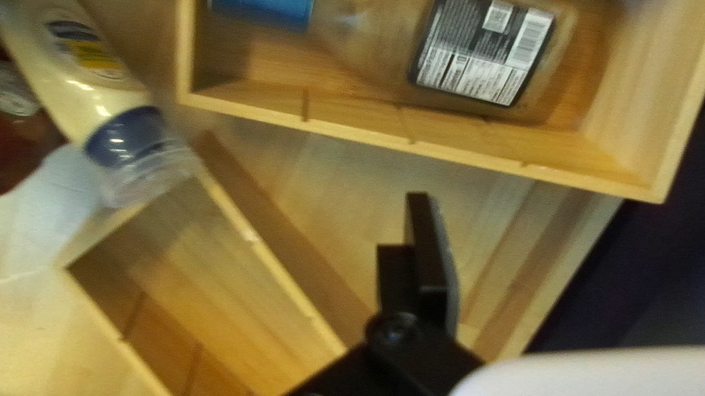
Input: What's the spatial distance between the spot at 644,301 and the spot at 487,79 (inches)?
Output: Roughly 15.1 inches
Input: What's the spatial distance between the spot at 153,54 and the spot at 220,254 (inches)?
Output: Roughly 5.9 inches
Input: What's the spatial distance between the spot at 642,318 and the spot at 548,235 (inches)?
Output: Roughly 9.0 inches
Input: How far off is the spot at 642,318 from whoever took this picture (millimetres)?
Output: Roughly 631 millimetres
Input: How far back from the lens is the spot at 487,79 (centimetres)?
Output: Roughly 38.1 centimetres
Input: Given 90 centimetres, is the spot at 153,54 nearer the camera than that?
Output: Yes
